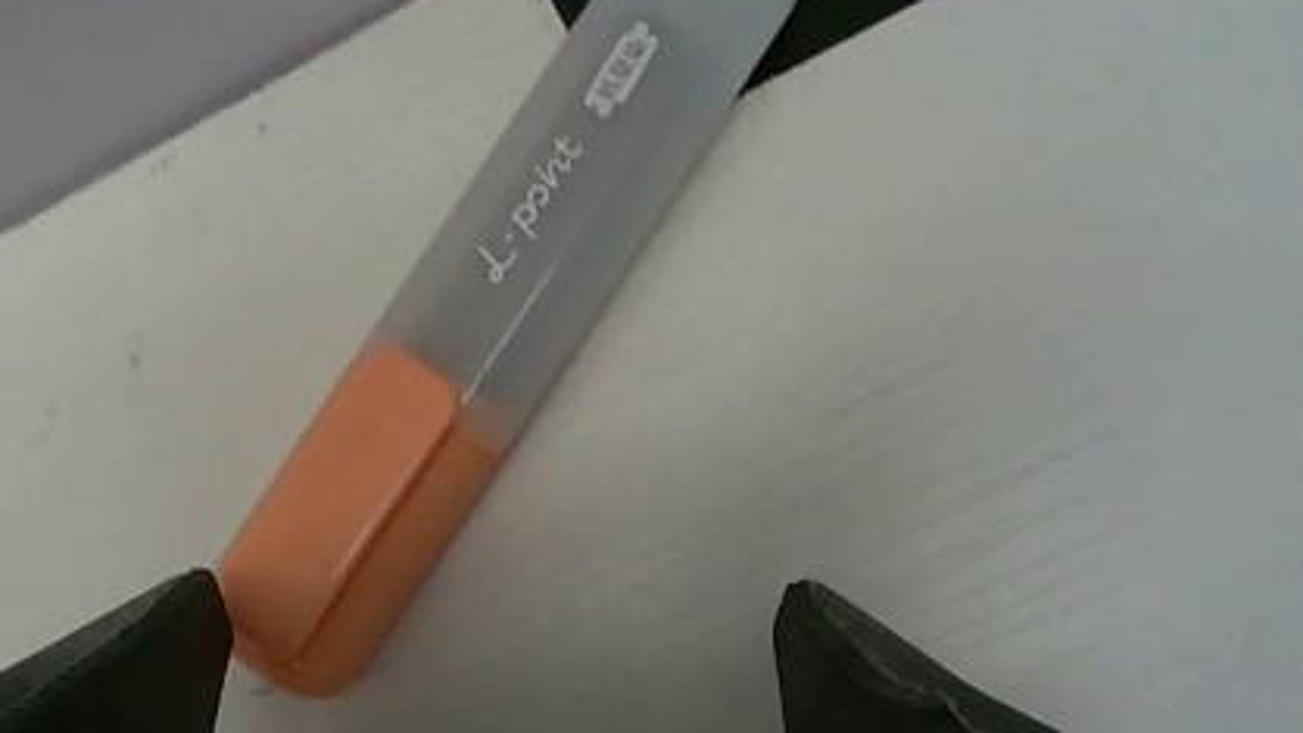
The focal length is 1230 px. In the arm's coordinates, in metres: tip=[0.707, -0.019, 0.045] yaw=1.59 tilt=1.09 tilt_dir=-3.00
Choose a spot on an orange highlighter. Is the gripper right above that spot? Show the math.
Orange highlighter: pixel (503, 413)
Where the gripper would land: (525, 621)
Gap right in the image ~ -0.002 m
Gap up in the image ~ 0.027 m
Image right, in the arm's axes = (cos(yaw), sin(yaw)) = (cos(1.59), sin(1.59)) = (-0.019, 1.000)
Image up, in the arm's axes = (-sin(yaw), cos(yaw)) = (-1.000, -0.019)
Move = gap right * image right + gap up * image up = -0.002 * (-0.019, 1.000) + 0.027 * (-1.000, -0.019) = (-0.027, -0.003) m
New position = tip + move = (0.707, -0.019) + (-0.027, -0.003) = (0.680, -0.022) m
Length of the move = sqrt((-0.027)**2 + (-0.003)**2) = 0.027 m
Lined up (within 0.02 m)? 0.027 >= 0.02, so no
